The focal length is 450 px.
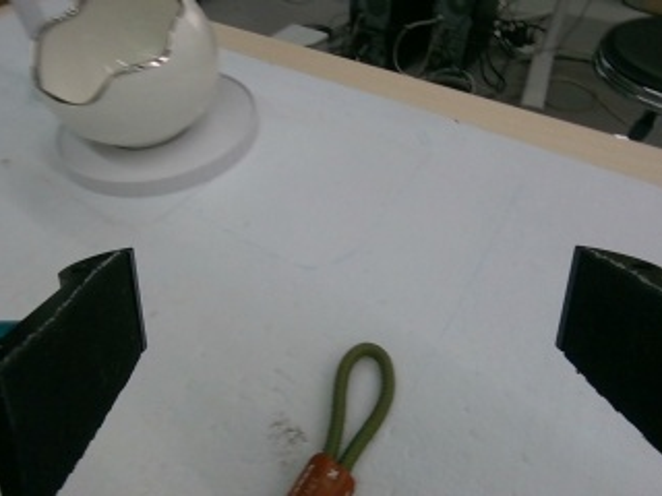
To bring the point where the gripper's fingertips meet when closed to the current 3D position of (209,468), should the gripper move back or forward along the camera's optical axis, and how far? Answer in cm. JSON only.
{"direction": "forward", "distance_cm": 9.3}

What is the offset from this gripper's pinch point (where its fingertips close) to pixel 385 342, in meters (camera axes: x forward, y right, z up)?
(0.137, 0.028, -0.045)

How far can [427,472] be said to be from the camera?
0.21 meters

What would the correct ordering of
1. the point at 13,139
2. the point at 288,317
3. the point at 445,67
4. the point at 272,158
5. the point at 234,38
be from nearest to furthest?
the point at 288,317, the point at 272,158, the point at 13,139, the point at 234,38, the point at 445,67

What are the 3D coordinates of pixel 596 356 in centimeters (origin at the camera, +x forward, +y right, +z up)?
(7.9, 4.5, -1.9)

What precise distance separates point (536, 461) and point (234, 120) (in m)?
0.31

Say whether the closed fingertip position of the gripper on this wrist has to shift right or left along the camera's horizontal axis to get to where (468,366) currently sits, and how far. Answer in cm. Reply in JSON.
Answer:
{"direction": "right", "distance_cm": 7.0}

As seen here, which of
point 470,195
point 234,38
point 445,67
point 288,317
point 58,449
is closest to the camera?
point 58,449

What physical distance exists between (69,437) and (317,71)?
438 mm

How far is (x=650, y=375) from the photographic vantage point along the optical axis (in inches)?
2.77

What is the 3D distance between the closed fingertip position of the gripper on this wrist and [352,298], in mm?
158

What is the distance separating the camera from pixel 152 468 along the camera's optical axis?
0.20 meters

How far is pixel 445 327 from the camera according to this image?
0.840 ft

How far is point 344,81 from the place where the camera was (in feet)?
1.43

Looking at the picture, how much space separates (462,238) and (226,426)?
0.18m

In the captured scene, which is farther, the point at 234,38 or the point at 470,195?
the point at 234,38

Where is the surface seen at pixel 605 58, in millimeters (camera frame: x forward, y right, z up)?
(854, 502, 348)

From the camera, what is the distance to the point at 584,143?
14.54 inches

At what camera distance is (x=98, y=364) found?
72mm

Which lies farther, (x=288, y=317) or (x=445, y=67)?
(x=445, y=67)

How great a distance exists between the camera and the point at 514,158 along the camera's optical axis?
1.164ft

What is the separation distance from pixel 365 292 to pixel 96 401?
20.8 centimetres

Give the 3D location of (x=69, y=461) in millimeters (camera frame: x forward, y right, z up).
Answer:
(64, -39, -32)

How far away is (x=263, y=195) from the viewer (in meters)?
0.33

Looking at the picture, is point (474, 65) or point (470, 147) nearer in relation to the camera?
point (470, 147)

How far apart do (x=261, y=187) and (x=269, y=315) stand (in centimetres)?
11.3

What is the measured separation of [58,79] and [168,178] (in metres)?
0.11
